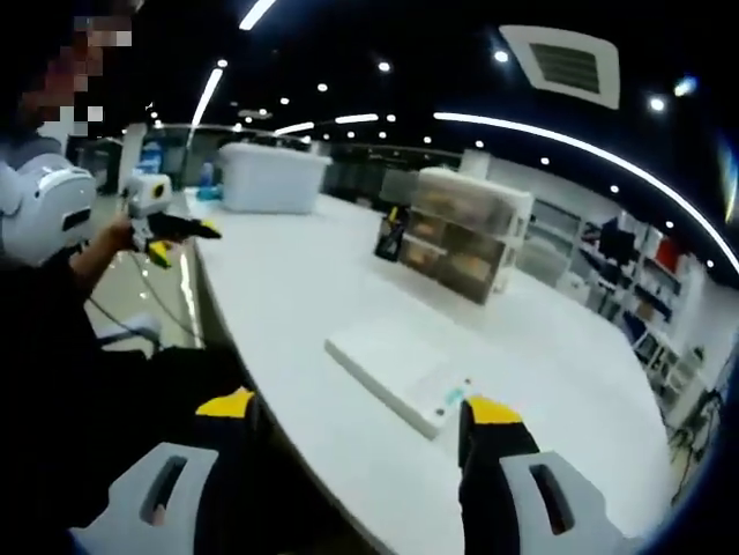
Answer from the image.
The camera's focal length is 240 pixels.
> Give me the range from the camera to point column 490, row 100.
Options: 0.69 m | 2.43 m | 0.37 m | 1.30 m
2.43 m
> Which of the two, point column 530, row 147 or point column 380, row 215, is further from the camera?
Options: point column 530, row 147 | point column 380, row 215
point column 530, row 147
> Please give distance of point column 490, row 100 from point column 304, row 372.
Options: 4.05 m | 6.76 m
4.05 m
> Which is nearer to us in this shot, point column 304, row 372 or point column 322, row 438?
Options: point column 304, row 372 | point column 322, row 438
point column 322, row 438
> Determine whether point column 439, row 245 is located at a distance greater than 0.3 m from the camera.
Options: Yes | No
Yes
> camera to point column 478, row 149 distance pls
Options: 8.19 m | 4.45 m
4.45 m
> What's the 3D distance point column 530, row 147 to point column 322, row 438?
Options: 8.71 m | 3.43 m | 13.88 m | 5.47 m
5.47 m
